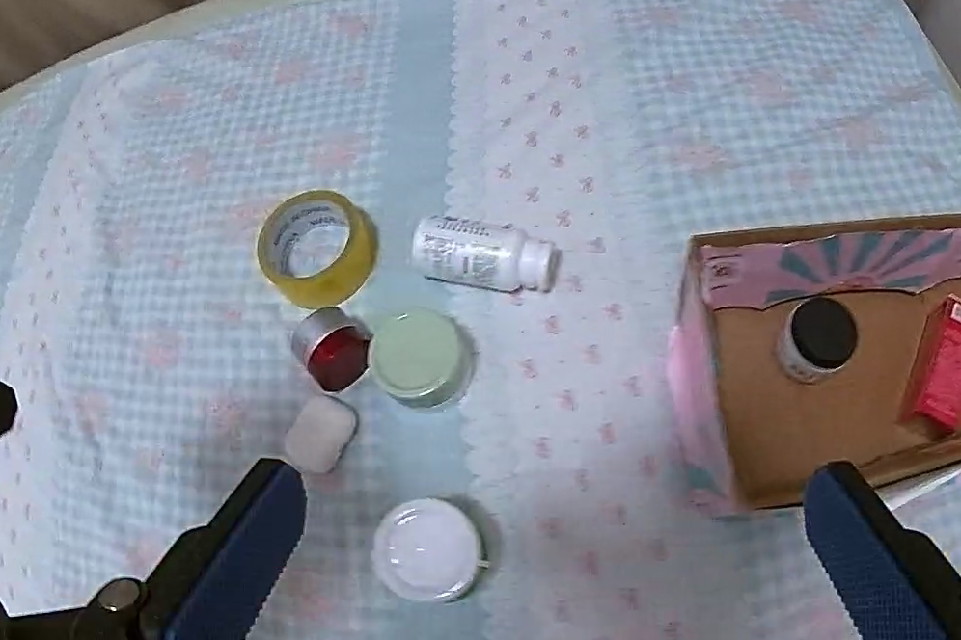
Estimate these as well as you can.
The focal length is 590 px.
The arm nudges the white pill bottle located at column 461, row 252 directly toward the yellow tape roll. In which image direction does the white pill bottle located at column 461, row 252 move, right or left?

left

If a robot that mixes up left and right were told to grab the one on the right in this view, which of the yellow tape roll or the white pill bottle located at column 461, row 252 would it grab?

the yellow tape roll

